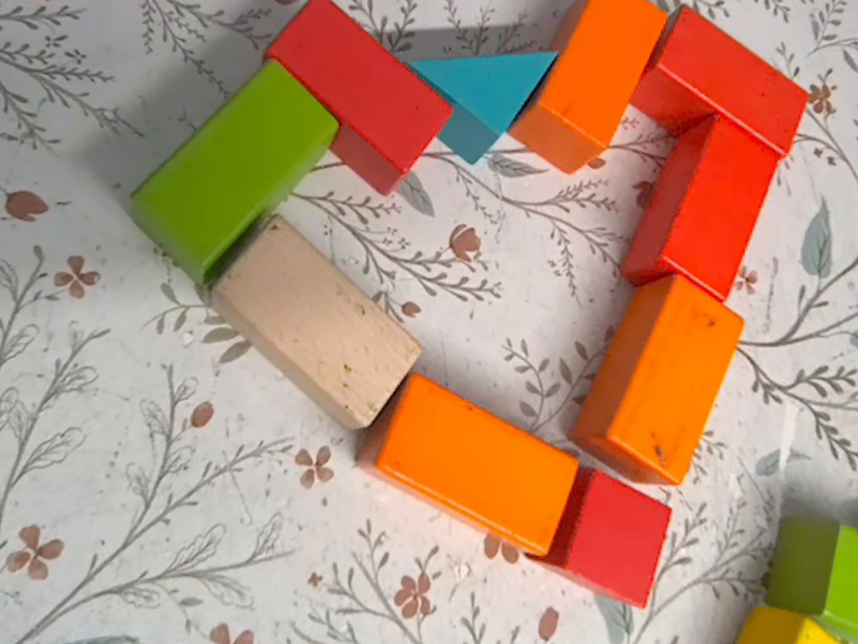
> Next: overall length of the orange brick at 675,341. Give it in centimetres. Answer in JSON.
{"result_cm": 6.4}
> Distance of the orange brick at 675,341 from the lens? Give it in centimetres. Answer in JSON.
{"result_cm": 27.9}
